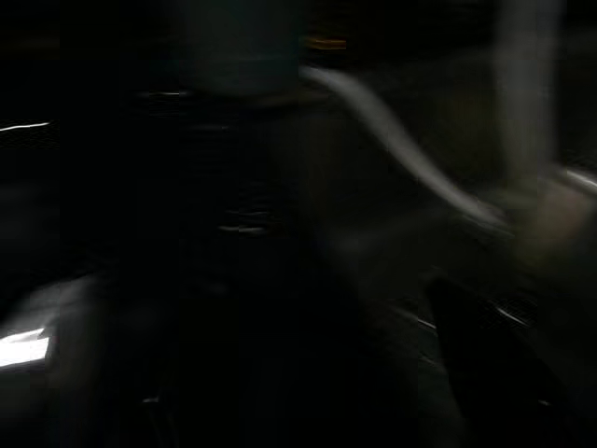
camera-nearest of the spot at pixel <536, 317> and the spot at pixel <84, 352>	The spot at pixel <84, 352>.
camera-nearest of the spot at pixel <525, 296> and the spot at pixel <64, 290>	The spot at pixel <64, 290>.
camera-nearest of the spot at pixel <312, 110> and the spot at pixel <52, 386>	The spot at pixel <52, 386>.
the spot at pixel <76, 389> distance to camera	76 millimeters.
the spot at pixel <52, 386> distance from the spot at pixel <525, 296>	468 millimeters.
distance between the spot at pixel <84, 352> and the spot at pixel <76, 389>	9 millimeters.
